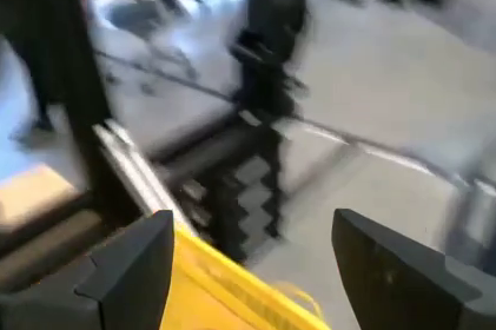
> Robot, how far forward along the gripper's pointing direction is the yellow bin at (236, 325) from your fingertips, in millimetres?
107
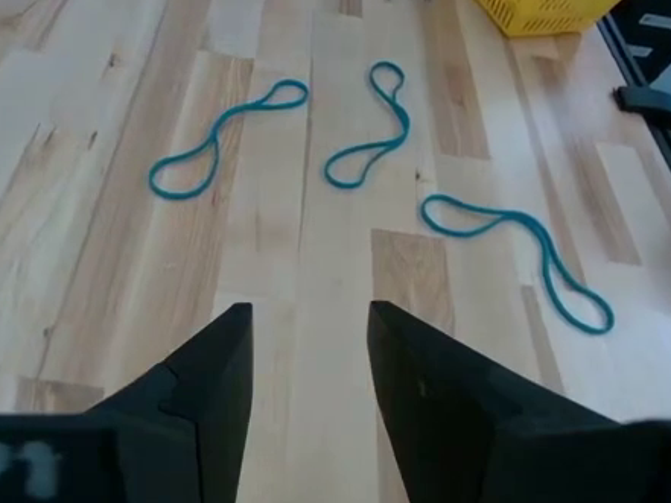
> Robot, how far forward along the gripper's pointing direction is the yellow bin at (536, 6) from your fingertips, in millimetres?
354
